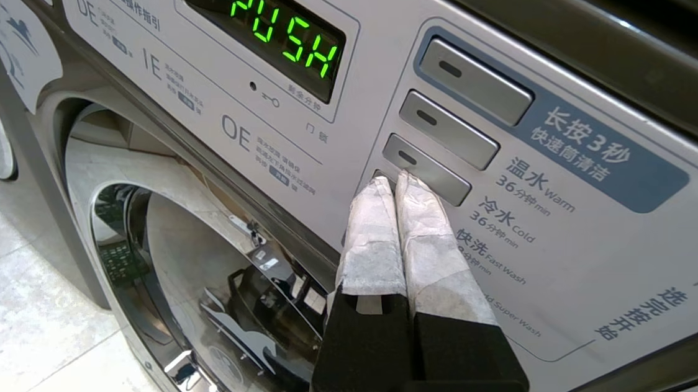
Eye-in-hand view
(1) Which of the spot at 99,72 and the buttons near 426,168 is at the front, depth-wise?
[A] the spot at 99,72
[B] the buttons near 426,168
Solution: B
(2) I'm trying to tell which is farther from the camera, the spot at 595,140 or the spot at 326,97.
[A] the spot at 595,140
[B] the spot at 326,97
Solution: B
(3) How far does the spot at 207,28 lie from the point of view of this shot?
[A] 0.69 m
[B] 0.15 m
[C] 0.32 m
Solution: B
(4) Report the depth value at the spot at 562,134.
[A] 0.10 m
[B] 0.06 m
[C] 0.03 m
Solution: A
